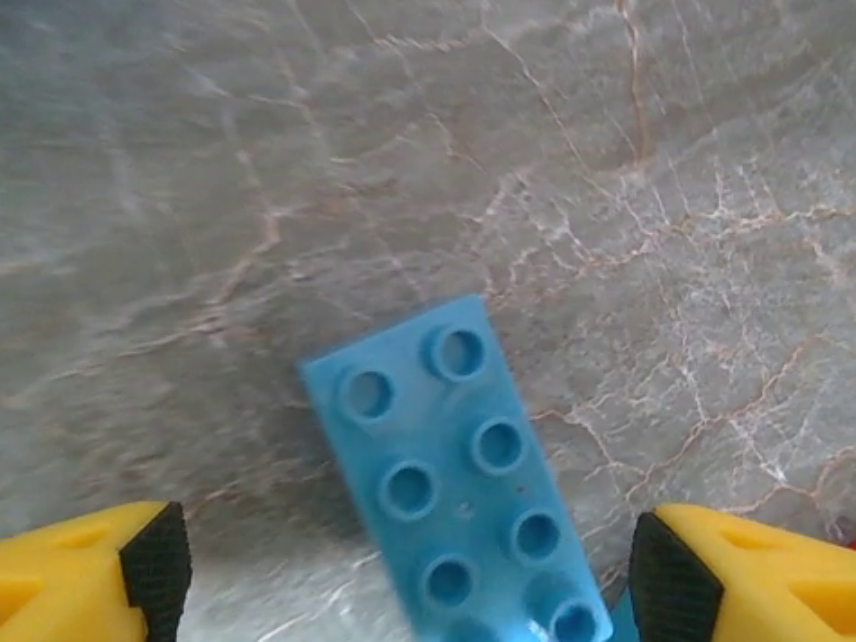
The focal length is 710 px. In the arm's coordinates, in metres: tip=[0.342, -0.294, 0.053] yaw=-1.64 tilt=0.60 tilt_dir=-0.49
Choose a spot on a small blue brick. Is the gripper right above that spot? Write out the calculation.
Small blue brick: at (420, 410)
Spot straight below the gripper: (380, 507)
Error right in the image ≈ 0.006 m
Error up in the image ≈ 0.015 m
Image right, in the arm's axes = (cos(yaw), sin(yaw)) = (cos(-1.64), sin(-1.64)) = (-0.069, -0.998)
Image up, in the arm's axes = (-sin(yaw), cos(yaw)) = (0.998, -0.069)
Move = error right · image right + error up · image up = 0.006 · (-0.069, -0.998) + 0.015 · (0.998, -0.069) = (0.015, -0.007) m
Target = tip + move = (0.342, -0.294) + (0.015, -0.007) = (0.357, -0.301) m
Distance to move = √(0.015² + (-0.007)²) = 0.017 m
Lined up (within 0.02 m)? 0.017 < 0.02, so yes
